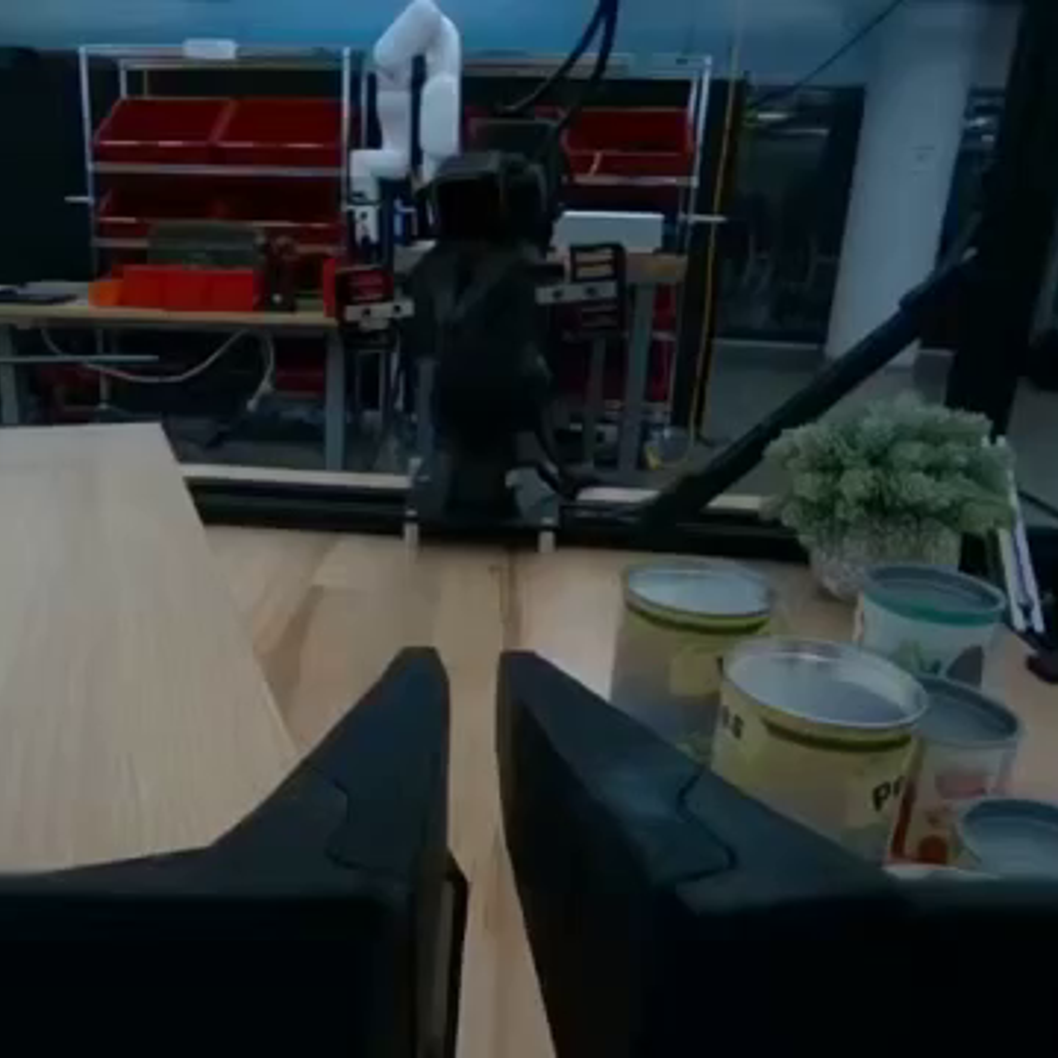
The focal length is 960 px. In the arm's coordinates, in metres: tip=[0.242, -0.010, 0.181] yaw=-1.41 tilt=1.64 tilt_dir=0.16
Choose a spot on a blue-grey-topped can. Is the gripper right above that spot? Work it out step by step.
Blue-grey-topped can: pixel (933, 612)
Going straight down, the gripper lands at: (454, 1039)
Gap right in the picture ≈ 0.250 m
Gap up in the picture ≈ 0.323 m
Picture right, in the arm's axes = (cos(yaw), sin(yaw)) = (cos(-1.41), sin(-1.41)) = (0.160, -0.987)
Picture up, in the arm's axes = (-sin(yaw), cos(yaw)) = (0.987, 0.160)
Move = gap right * picture right + gap up * picture up = 0.250 * (0.160, -0.987) + 0.323 * (0.987, 0.160) = (0.359, -0.195) m
Goal = tip + move = (0.242, -0.010) + (0.359, -0.195) = (0.601, -0.205) m
Length of the move = sqrt(0.359^2 + (-0.195)^2) = 0.409 m
Lined up (within 0.02 m)? 0.409 >= 0.02, so no
